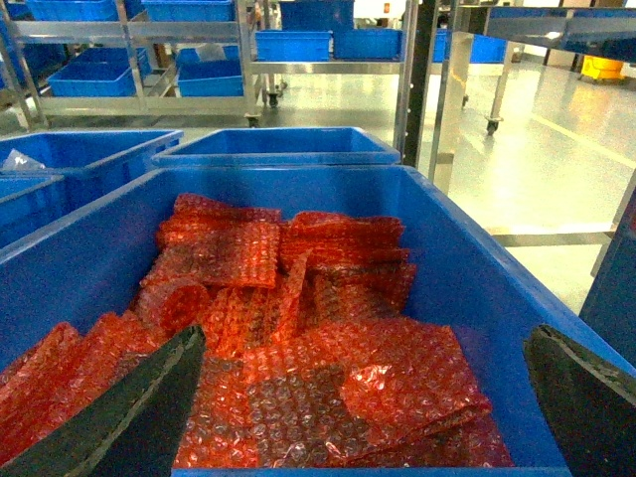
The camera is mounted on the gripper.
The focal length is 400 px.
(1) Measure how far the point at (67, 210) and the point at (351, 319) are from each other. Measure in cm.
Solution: 40.3 centimeters
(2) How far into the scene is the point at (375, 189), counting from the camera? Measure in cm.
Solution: 54.8 centimeters
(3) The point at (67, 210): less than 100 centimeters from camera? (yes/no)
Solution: Yes
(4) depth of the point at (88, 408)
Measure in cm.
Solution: 6.9 centimeters
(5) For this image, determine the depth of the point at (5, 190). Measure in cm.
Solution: 51.5 centimeters
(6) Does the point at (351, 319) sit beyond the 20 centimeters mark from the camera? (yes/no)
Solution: Yes
